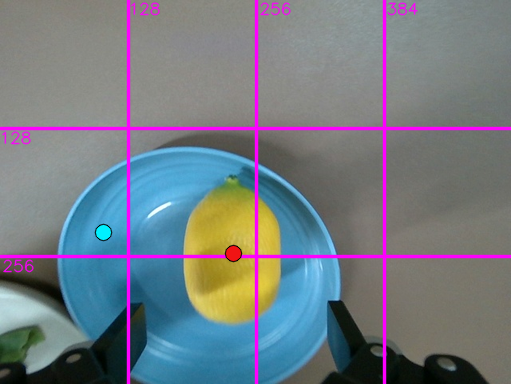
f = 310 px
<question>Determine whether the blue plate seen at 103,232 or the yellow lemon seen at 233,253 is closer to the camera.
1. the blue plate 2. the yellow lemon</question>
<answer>2. the yellow lemon</answer>
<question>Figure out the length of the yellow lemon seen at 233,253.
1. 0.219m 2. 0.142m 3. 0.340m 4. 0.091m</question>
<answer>4. 0.091m</answer>
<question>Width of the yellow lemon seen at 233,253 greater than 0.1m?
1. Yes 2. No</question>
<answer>2. No</answer>
